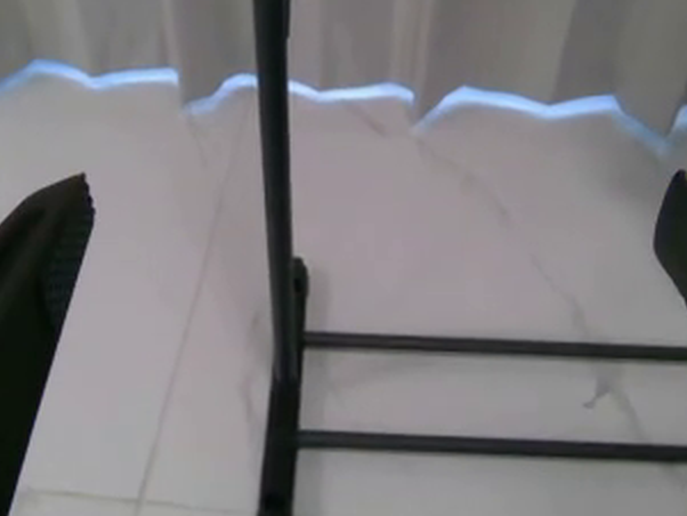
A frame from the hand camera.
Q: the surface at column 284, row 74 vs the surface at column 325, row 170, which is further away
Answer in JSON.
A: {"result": "surface at column 325, row 170"}
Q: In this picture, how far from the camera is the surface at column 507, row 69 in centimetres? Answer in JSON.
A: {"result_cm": 135.3}
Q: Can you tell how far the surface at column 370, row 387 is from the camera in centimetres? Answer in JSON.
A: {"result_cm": 94.5}
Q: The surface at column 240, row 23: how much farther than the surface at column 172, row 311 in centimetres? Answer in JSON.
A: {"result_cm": 29.7}
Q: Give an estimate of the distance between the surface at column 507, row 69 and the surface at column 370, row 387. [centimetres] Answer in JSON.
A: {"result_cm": 70.4}
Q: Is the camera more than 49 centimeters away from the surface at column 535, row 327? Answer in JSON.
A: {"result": true}
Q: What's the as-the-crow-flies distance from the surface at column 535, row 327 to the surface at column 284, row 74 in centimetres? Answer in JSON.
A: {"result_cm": 60.2}
